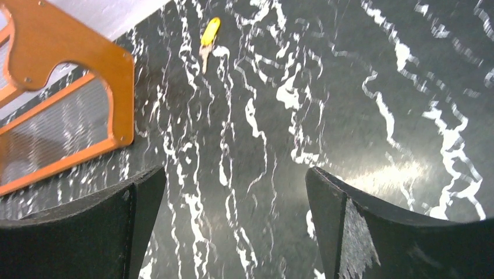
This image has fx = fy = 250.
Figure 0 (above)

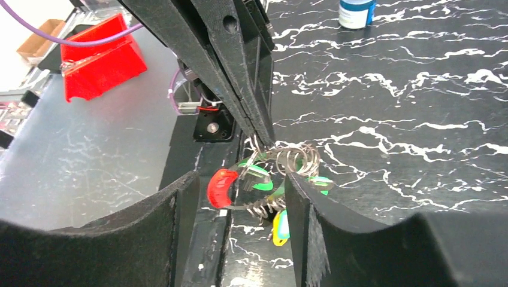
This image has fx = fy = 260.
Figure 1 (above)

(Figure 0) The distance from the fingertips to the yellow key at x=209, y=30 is 12.7 inches.
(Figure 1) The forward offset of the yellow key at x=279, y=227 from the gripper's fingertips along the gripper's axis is 1.6 inches.
